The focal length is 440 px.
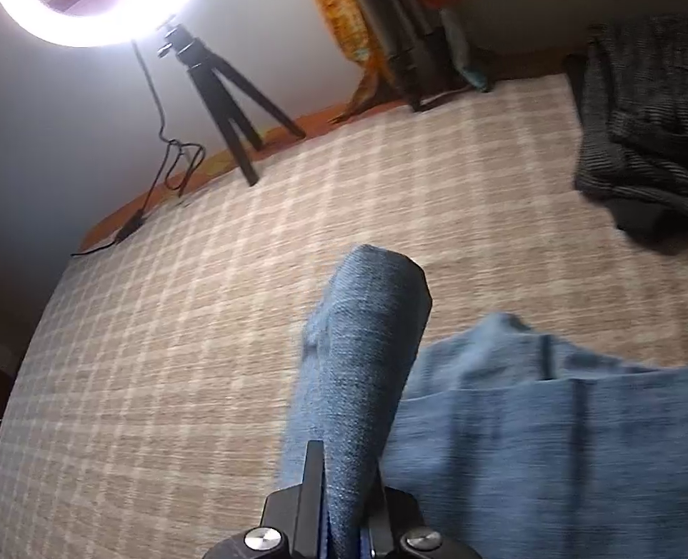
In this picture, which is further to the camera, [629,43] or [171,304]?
[171,304]

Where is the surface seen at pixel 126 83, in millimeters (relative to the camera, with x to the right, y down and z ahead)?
(-307, -293, 536)

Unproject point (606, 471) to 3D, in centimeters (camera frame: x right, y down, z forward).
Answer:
(11.9, 8.1, 15.7)

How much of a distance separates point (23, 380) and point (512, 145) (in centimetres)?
75.9

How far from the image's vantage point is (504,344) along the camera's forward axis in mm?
220

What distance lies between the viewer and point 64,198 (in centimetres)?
73.6

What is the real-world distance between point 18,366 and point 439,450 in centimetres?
205.0

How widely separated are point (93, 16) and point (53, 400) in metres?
0.484

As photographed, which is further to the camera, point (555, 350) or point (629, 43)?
point (629, 43)

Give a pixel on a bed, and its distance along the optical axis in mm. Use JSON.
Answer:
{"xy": [200, 300], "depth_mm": 417}

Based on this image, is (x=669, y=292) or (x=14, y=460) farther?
(x=14, y=460)

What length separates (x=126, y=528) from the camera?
29.3cm

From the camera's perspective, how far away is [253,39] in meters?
0.457

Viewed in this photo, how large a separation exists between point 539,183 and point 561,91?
136 mm

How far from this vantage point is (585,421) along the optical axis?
17.3 centimetres

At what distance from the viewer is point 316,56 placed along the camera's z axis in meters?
0.471

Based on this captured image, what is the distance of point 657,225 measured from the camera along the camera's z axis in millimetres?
229

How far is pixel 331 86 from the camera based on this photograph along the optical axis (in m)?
0.504
